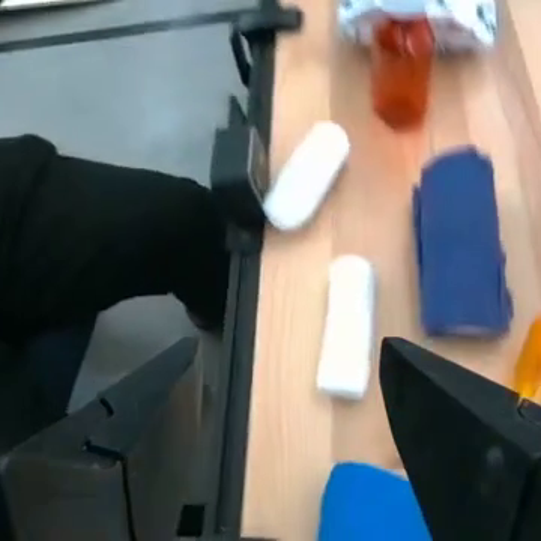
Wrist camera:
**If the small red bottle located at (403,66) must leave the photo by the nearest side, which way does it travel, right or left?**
right

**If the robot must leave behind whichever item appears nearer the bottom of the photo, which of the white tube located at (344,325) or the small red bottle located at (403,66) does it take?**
the small red bottle

